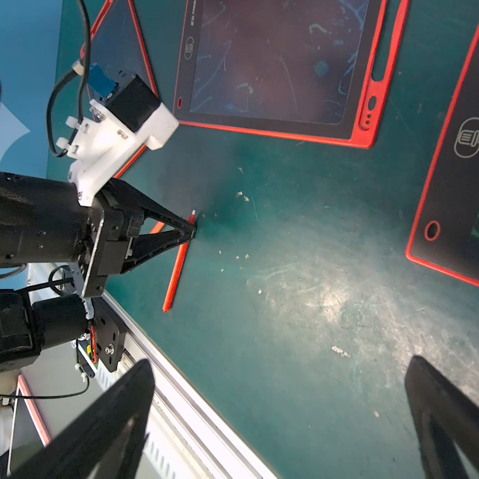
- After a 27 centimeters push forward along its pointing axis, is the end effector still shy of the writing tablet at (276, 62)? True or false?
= False.
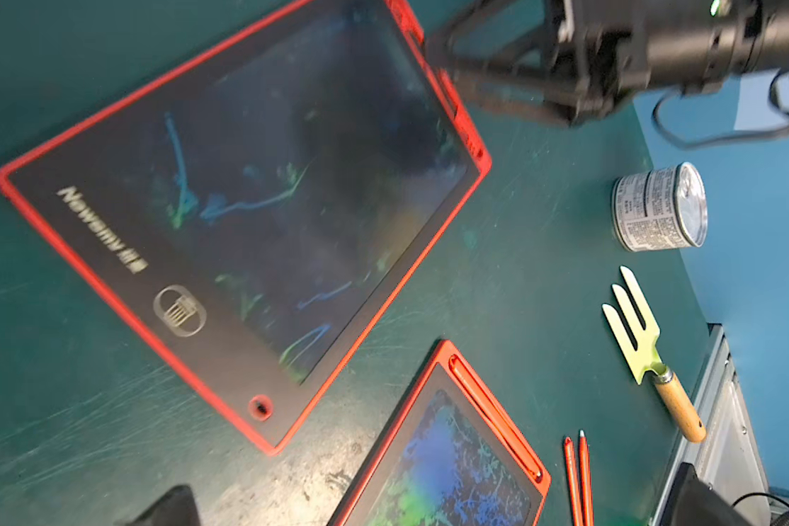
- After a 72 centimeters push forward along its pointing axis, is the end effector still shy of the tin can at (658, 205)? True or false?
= False.
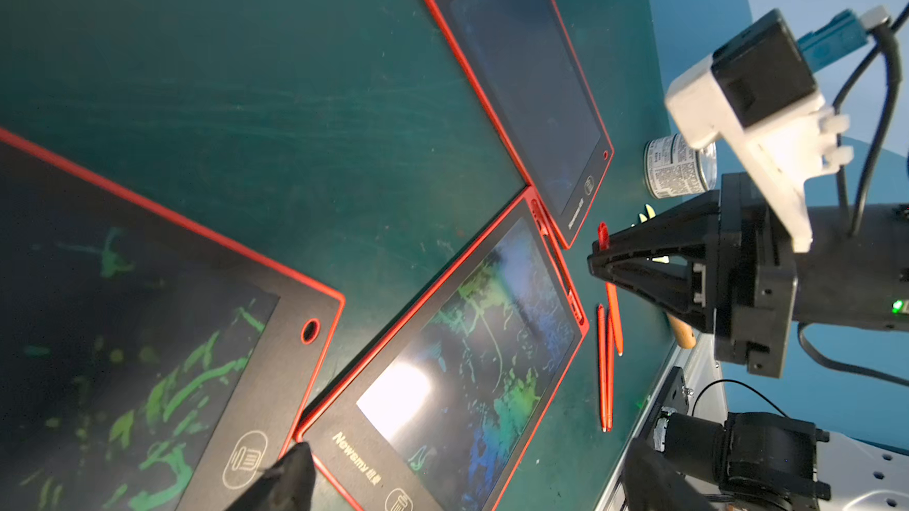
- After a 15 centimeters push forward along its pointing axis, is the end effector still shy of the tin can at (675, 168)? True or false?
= True.
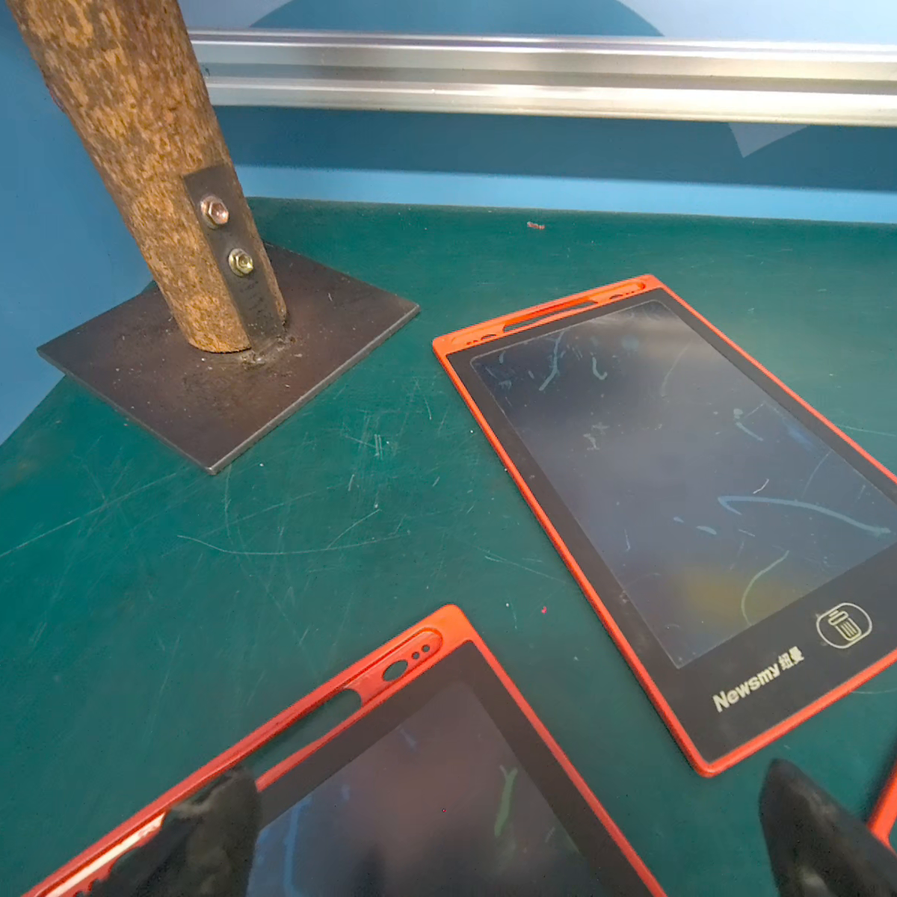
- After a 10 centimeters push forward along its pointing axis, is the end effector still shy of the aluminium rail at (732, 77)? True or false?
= True.
